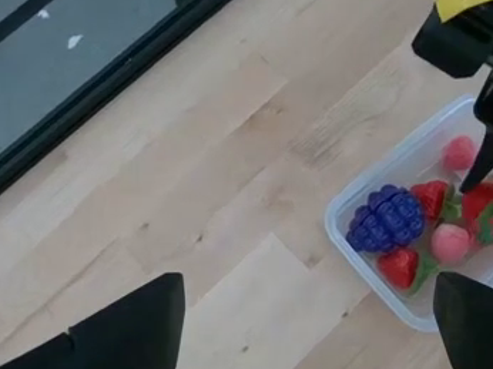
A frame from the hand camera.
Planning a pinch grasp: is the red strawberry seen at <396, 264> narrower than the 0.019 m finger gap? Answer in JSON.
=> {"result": false}
